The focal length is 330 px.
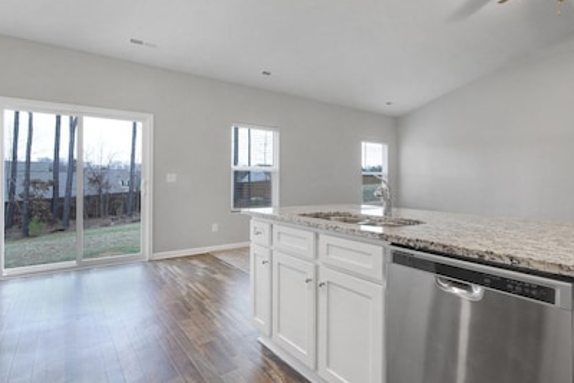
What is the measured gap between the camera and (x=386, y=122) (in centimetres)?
720

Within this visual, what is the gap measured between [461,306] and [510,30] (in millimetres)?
4609

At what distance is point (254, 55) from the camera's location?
442cm

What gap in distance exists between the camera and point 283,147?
5.88 m

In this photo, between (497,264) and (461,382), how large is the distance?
42 cm

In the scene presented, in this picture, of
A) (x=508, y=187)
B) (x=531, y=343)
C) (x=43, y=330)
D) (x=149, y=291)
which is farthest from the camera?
(x=508, y=187)

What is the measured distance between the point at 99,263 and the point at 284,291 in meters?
3.44

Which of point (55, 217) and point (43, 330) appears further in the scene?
point (55, 217)

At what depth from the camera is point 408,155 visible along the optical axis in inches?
281

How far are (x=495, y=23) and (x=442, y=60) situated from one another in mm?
976

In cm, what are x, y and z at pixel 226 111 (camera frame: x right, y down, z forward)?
(-88, -126, 529)

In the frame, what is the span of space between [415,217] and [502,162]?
456cm

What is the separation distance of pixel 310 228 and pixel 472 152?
5.30 m

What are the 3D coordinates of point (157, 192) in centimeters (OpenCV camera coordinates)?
(-170, 1, 481)

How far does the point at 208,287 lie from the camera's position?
140 inches

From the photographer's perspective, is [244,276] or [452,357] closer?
[452,357]

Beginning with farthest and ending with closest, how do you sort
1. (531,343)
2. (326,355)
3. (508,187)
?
1. (508,187)
2. (326,355)
3. (531,343)

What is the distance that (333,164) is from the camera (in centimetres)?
650

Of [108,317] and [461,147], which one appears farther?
[461,147]

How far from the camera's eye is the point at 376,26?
3801 mm

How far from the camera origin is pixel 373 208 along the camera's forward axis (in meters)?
2.48

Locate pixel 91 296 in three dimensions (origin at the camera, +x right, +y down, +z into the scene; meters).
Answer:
(-1.77, 0.97, 3.40)

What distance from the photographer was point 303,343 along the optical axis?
1812 millimetres
